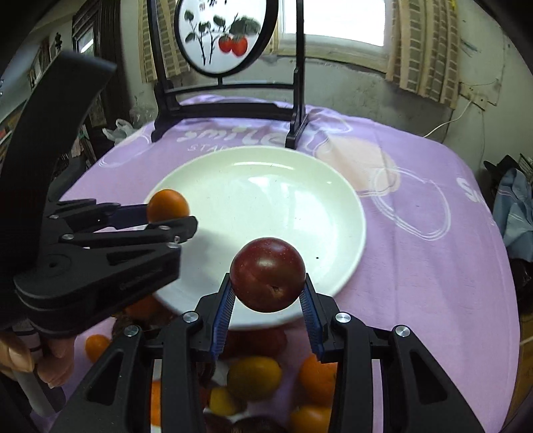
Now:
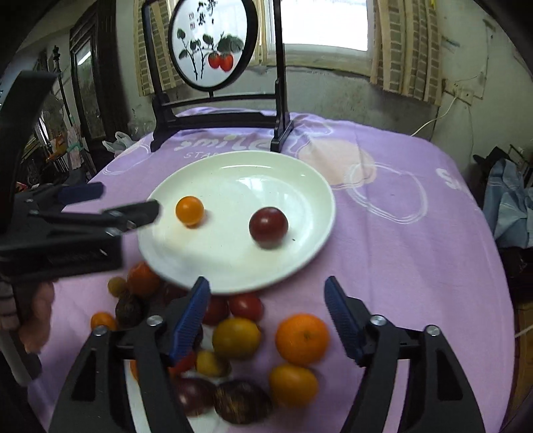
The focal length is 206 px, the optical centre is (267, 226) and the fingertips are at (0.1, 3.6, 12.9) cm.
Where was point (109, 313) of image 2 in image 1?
[102, 335]
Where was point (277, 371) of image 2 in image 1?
[299, 410]
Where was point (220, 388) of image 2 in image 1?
[237, 427]
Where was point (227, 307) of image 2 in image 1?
[243, 341]
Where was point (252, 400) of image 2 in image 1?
out of view
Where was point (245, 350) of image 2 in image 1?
[263, 389]
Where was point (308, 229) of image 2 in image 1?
[334, 246]
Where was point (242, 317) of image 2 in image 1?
[262, 354]
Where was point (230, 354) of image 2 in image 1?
[247, 394]
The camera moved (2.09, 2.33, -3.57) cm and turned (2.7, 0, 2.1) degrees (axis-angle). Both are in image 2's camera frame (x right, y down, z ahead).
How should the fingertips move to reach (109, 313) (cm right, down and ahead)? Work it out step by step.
In image 1: (102, 335)
Lens distortion: too large to triangulate
Depth ≈ 16.2 cm
Right of the camera ≈ -17.6 cm
Down from the camera ≈ 9.7 cm
From the fingertips = (right, down, depth) − fingertips = (-17.6, 9.7, 16.2) − (0.1, 3.6, 12.9) = (-17.7, 6.1, 3.3) cm
Between the fingers? no
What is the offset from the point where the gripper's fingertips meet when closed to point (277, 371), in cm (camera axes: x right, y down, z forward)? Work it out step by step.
In image 1: (299, 410)
Lens distortion: too large to triangulate
Depth ≈ 12.7 cm
Right of the camera ≈ 0.8 cm
Down from the camera ≈ 11.0 cm
From the fingertips = (right, down, depth) − fingertips = (0.8, 11.0, 12.7) − (0.1, 3.6, 12.9) = (0.7, 7.4, -0.2) cm
Between the fingers? no
